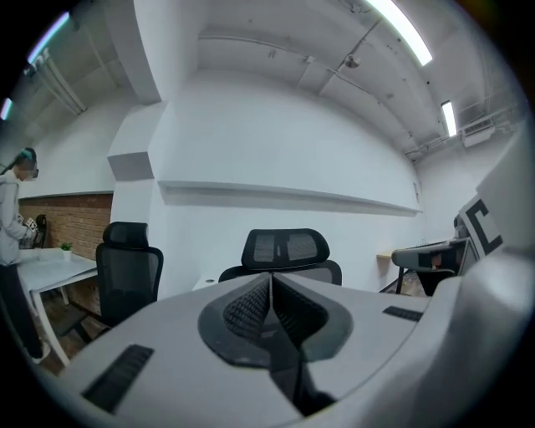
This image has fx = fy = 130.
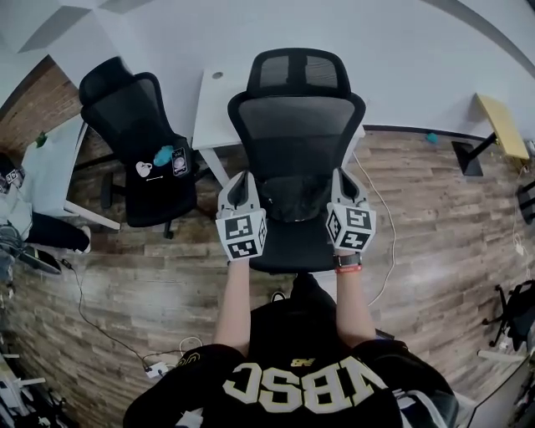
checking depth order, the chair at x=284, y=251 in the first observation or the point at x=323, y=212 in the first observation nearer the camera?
chair at x=284, y=251 in the first observation
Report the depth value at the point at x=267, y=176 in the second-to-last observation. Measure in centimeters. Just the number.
93.2
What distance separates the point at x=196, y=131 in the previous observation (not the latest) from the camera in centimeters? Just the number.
82.9
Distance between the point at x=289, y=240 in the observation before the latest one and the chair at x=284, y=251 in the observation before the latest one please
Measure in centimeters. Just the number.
5.3
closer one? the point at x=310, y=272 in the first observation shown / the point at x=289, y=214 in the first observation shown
point at x=310, y=272 in the first observation shown
